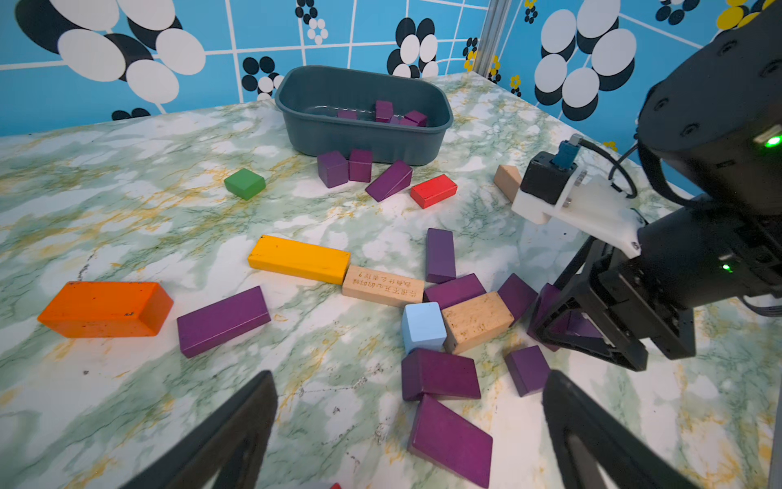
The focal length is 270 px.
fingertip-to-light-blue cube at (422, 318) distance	13.4cm.
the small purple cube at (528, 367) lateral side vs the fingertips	Right.
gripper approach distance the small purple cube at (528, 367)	9.3cm.
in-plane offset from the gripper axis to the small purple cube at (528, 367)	Right by 10.3cm and down by 11.2cm.
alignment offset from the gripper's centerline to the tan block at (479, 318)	Right by 6.5cm and down by 8.2cm.
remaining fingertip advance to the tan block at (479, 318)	11.6cm.
